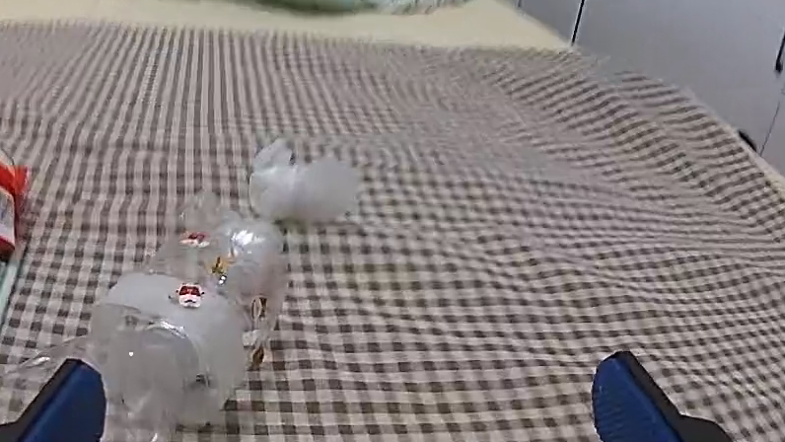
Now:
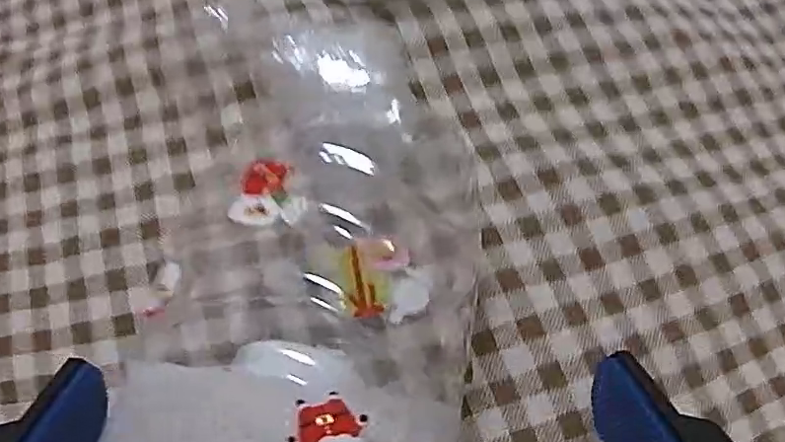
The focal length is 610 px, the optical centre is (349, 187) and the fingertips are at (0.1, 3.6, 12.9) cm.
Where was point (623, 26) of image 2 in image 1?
[415, 257]
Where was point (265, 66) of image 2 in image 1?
[214, 234]
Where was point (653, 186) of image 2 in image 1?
[401, 330]
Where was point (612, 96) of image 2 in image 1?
[395, 288]
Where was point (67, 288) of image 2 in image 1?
[84, 298]
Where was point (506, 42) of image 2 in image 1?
[342, 254]
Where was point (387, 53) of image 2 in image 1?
[276, 241]
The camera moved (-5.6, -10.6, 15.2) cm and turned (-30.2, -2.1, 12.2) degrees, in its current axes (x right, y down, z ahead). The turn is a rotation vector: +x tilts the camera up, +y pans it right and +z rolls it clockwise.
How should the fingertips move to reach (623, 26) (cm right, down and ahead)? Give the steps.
Match in image 1: (415, 257)
Lens distortion: too large to triangulate
Estimated depth ≈ 20.5 cm
Right of the camera ≈ 10.2 cm
Down from the camera ≈ -6.0 cm
From the fingertips = (right, down, depth) - fingertips = (10.2, -6.0, 20.5) - (0.1, 3.6, 12.9) = (10.1, -9.6, 7.6) cm
Between the fingers? no
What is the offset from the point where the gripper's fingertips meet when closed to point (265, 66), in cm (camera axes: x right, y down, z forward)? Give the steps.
Match in image 1: (214, 234)
Lens distortion: small
With the camera's turn undone = (214, 234) rotated by (30.2, 2.1, -12.2) degrees = (203, -75)
Shift in y = -75 - 66 = -141 px
Pixels from centre = -75 - 187 = -262 px
Depth = (focal length · move down - pixels from centre · move ahead) / shift = (610 · (-10.6) - (-262) · 15.2) / (-141) = (-6466 - (-3982.4)) / (-141) = -2483.6 / (-141) = 17.6 cm
Right of the camera = (x - centre x) · depth / focal length = (265 - 349) · 17.6 / 610 = -2.4 cm
Down from the camera = (y - centre y) · depth / focal length = (66 - 187) · 17.6 / 610 = -3.5 cm
From the fingertips = (right, down, depth) - fingertips = (-2.4, -3.5, 17.6) - (0.1, 3.6, 12.9) = (-2.5, -7.1, 4.7) cm
Between the fingers? no
